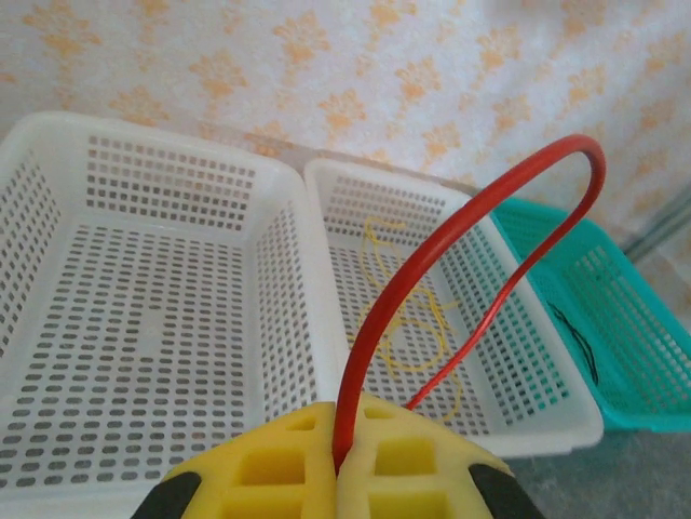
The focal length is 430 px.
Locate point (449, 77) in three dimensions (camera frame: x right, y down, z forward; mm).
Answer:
(128, -213, 493)

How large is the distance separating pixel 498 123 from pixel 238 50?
336 millimetres

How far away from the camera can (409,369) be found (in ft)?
1.56

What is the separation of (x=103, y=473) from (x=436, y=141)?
498mm

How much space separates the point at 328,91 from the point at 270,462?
0.47 m

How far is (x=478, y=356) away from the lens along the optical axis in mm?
514

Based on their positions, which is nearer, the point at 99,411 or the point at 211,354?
the point at 99,411

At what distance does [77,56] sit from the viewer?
40.7 centimetres

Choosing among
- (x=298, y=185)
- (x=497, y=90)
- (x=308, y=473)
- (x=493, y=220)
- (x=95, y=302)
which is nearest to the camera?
(x=308, y=473)

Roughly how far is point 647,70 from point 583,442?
46.5 cm

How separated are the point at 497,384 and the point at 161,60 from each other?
1.646ft

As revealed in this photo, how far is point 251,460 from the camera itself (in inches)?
2.73

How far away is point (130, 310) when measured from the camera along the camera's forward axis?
1.296 feet

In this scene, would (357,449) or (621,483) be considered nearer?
(357,449)

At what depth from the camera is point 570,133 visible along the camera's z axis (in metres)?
0.58

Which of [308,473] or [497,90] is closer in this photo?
[308,473]

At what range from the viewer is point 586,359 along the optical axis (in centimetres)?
61.4

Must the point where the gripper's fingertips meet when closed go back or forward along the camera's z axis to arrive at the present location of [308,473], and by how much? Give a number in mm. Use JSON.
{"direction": "back", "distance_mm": 31}

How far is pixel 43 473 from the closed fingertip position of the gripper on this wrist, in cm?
30.7

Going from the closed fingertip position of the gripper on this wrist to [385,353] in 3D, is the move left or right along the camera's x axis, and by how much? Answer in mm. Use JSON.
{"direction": "right", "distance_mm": 50}

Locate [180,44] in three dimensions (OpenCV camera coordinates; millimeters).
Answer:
(-158, -213, 416)

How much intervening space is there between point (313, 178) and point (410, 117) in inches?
5.92

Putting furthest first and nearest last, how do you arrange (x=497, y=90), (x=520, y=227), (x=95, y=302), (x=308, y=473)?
(x=520, y=227)
(x=497, y=90)
(x=95, y=302)
(x=308, y=473)

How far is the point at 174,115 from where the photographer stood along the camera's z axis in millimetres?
467

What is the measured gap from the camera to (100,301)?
15.42 inches

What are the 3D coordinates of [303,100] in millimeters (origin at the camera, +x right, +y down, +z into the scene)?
(-41, -182, 481)

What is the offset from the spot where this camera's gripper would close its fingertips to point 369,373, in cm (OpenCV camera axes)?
(3.1, 8.7, 36.4)
